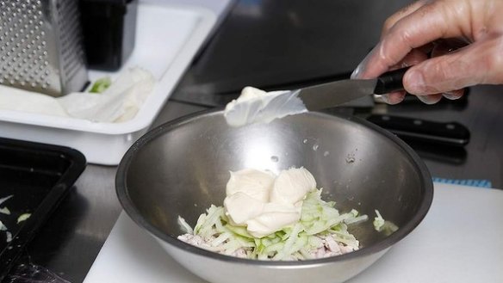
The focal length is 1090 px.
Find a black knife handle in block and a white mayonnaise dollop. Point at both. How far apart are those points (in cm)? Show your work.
Black knife handle in block: pixel (424, 130), depth ≈ 114.4 cm
White mayonnaise dollop: pixel (267, 199), depth ≈ 90.2 cm
Gap in the image plane ≈ 17.8 cm
Depth gap = 114.4 − 90.2 = 24.2 cm
Total distance = √(gap in the image plane² + depth gap²) = √(17.8² + 24.2²) = 30.0 cm
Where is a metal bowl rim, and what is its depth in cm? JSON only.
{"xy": [257, 262], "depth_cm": 79.3}
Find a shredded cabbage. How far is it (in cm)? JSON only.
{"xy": [285, 241], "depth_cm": 88.2}
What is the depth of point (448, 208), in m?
0.994
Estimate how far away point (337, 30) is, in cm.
141.4
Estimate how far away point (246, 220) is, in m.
0.867
